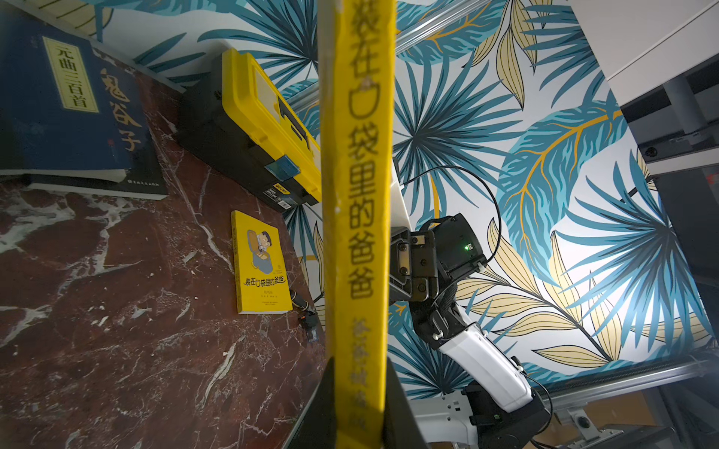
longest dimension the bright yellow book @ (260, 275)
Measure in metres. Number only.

0.212

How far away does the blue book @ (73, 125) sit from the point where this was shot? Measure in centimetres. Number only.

30.1

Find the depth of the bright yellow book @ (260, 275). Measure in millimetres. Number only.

557

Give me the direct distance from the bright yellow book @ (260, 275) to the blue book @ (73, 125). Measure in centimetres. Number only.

35.8

